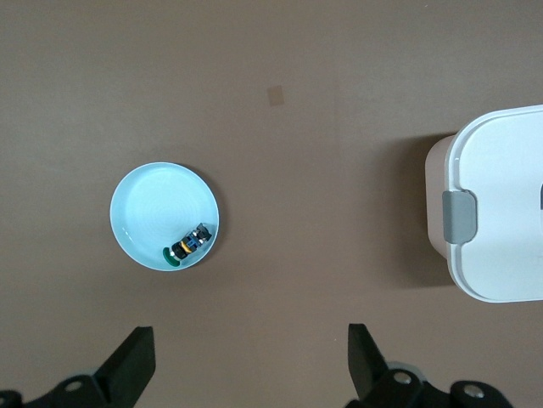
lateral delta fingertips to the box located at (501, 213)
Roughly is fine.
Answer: Probably 0.28 m to the right.
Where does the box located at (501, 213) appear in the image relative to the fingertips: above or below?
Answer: The box located at (501, 213) appears above the fingertips in the image.
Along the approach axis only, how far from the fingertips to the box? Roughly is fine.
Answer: Roughly 0.23 m ahead of the tips.
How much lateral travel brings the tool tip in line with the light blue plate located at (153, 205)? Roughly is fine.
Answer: Should be 0.20 m to the left.
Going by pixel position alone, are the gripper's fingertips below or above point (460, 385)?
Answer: The gripper's fingertips appear above point (460, 385) in the image.
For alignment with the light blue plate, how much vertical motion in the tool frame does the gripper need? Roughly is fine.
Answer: Around 0.03 m up, I think.
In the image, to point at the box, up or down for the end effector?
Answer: Up, in its own frame.
